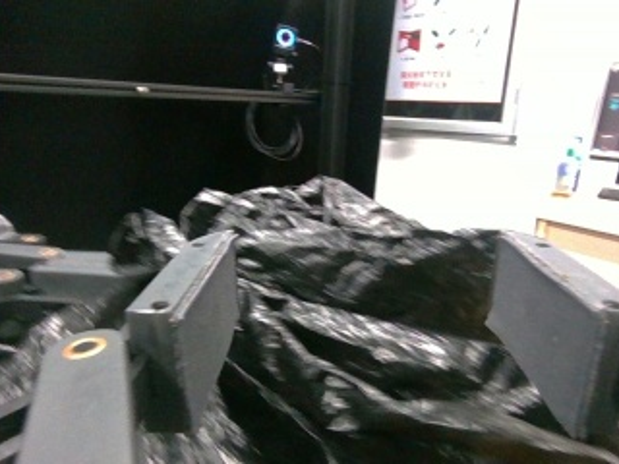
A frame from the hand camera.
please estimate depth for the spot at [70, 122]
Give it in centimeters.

It's roughly 118.4 cm from the lens.

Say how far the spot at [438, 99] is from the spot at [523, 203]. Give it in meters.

Approximately 0.497 m.

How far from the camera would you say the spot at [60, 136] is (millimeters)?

It's about 1180 mm away.

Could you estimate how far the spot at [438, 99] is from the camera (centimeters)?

Looks like 155.7 cm.

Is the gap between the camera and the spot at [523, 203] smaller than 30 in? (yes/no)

no

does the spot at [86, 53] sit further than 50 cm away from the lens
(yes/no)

yes

